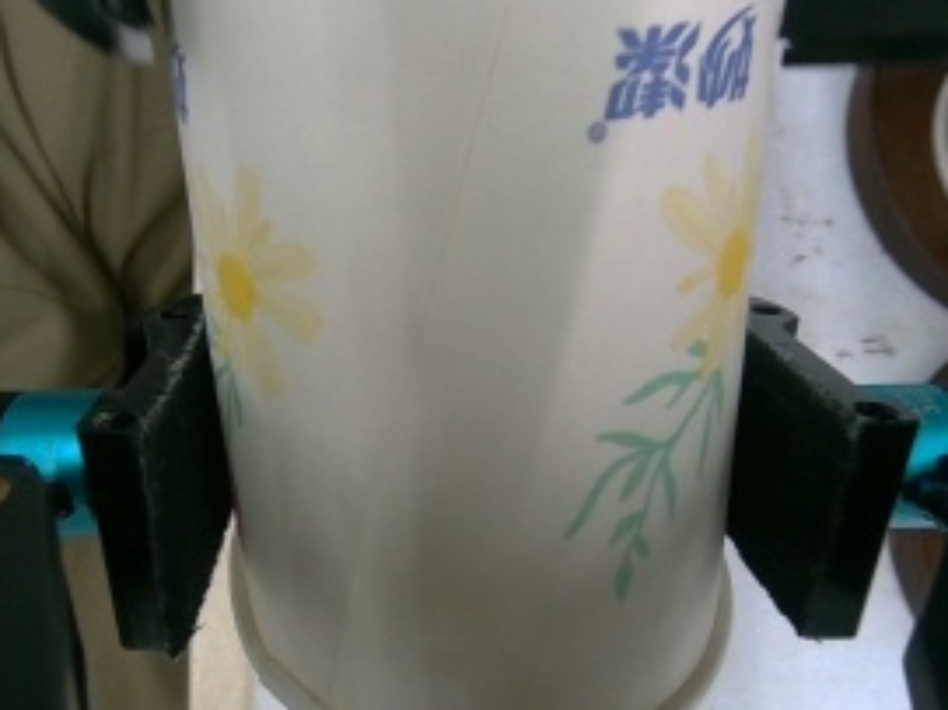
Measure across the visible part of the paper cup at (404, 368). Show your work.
True size ~ 5.7 cm
Endpoints: (215, 368), (739, 368)
Size in pixels = 739 - 215 = 524 px
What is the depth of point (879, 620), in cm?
19.0
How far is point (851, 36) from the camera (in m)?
0.078
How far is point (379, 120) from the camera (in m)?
0.063
